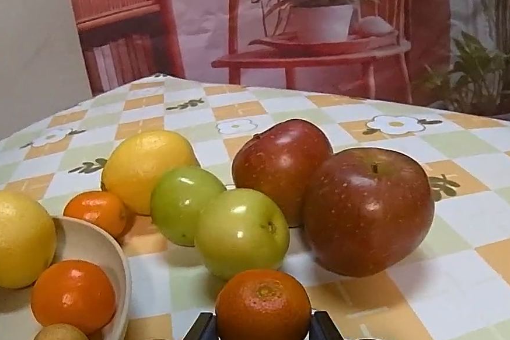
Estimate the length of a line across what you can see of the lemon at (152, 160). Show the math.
Real size ≈ 5.7 cm
Edges: (117, 196), (179, 134)
Apparent size = √((179 - 117)² + (196 - 134)²) = 88 px
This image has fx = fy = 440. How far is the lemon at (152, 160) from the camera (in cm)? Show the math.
Depth = focal length · real size / apparent size = 440 · 5.7 / 88 = 28.5 cm
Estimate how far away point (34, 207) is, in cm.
22.0
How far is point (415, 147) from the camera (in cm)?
34.5
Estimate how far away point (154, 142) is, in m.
0.27
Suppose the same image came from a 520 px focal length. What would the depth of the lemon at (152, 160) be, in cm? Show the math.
Depth = focal length · real size / apparent size = 520 · 5.7 / 88 = 33.7 cm
